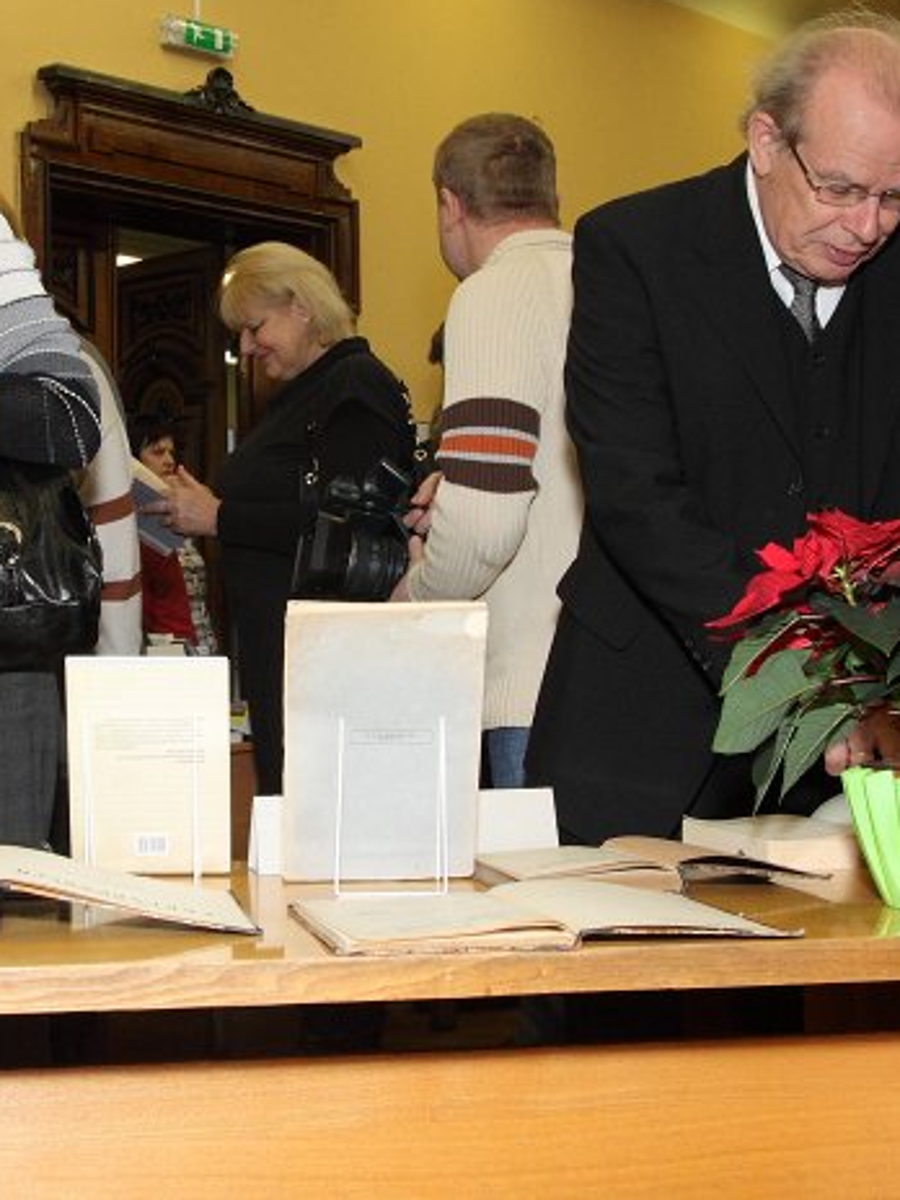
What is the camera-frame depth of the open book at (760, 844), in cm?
169.8
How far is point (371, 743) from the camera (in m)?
1.589
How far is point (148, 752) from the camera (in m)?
1.654
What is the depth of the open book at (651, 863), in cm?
162.5
